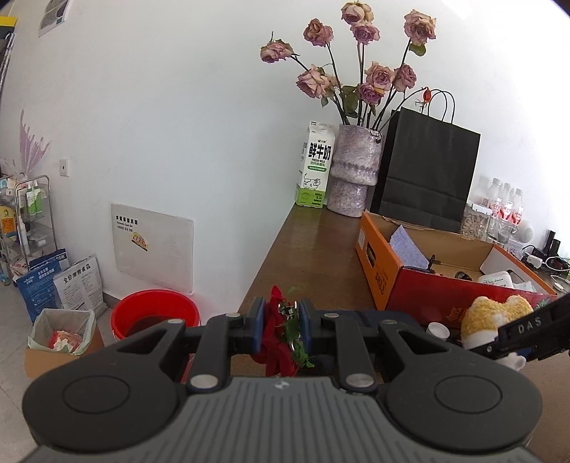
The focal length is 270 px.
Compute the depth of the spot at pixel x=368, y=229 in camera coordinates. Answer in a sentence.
It's about 41 centimetres away.
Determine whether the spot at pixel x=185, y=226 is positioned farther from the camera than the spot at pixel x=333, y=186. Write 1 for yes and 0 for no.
1
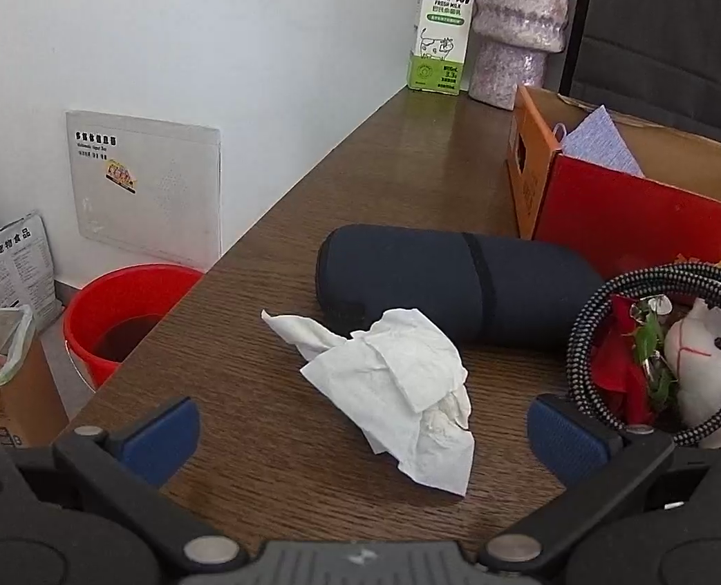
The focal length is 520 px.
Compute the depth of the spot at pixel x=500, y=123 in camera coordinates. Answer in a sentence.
It's about 60 centimetres away.
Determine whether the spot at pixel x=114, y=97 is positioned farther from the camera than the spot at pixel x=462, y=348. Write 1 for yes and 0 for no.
1
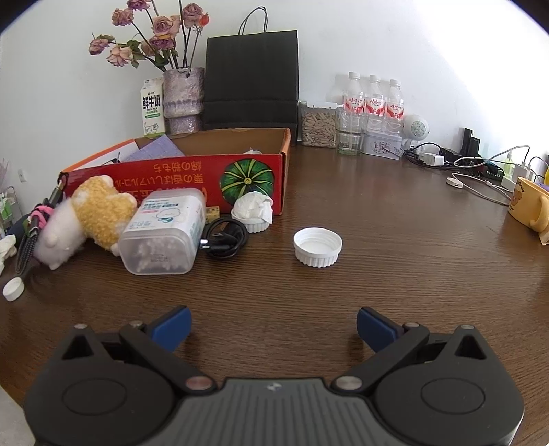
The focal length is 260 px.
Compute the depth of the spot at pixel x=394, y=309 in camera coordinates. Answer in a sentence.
It's about 17 centimetres away.
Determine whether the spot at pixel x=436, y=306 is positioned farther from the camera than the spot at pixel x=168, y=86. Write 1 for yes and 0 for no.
0
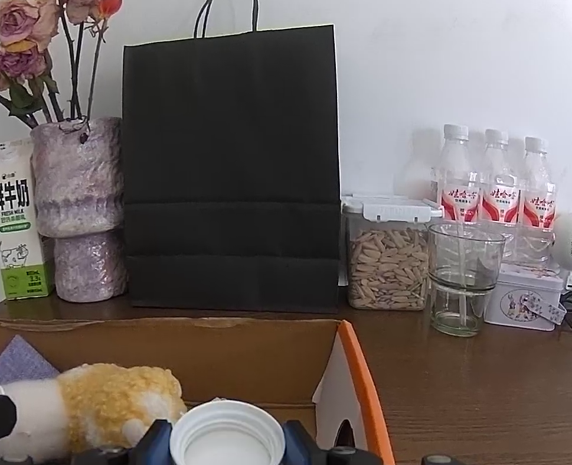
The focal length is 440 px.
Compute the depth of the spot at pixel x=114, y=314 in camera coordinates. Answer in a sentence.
It's about 50 centimetres away.
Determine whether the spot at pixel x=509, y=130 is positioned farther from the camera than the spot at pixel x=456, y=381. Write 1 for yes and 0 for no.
1
